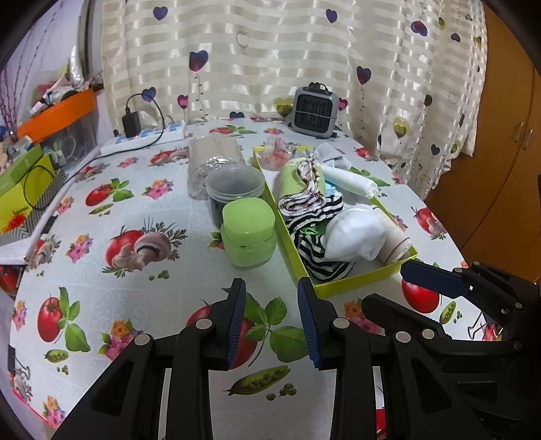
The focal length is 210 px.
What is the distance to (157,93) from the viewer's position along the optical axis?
17.75 inches

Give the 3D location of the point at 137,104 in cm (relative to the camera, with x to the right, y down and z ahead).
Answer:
(-39.7, -37.7, 44.5)

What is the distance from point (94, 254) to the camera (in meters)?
0.212

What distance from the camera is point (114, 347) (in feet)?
0.461

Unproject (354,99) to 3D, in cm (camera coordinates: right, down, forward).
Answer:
(28.9, -44.7, 57.1)

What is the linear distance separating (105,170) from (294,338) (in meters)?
0.512

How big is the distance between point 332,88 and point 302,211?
1.867 ft

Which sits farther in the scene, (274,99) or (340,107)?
(340,107)

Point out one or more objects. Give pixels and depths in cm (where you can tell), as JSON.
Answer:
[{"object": "wooden cabinet", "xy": [500, 135]}, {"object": "clear dark-filled jar", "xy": [235, 190]}, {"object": "striped black-and-white cloth", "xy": [321, 250], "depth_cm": 20.7}, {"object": "green-lidded jar", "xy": [249, 234], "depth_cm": 18.4}, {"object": "white cloth", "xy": [358, 234], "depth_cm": 18.9}, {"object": "yellow-green tray", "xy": [365, 277], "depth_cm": 19.7}]

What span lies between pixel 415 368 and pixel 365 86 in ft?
2.386

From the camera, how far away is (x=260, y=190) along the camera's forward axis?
0.232 meters

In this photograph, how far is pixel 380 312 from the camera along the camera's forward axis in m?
0.105

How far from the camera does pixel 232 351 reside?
0.073m

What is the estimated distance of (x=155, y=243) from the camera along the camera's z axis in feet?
0.780

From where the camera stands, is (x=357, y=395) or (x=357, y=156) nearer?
(x=357, y=395)

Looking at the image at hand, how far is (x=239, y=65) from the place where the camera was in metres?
0.445

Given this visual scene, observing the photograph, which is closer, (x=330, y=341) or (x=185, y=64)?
(x=330, y=341)

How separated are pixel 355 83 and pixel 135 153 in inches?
27.52
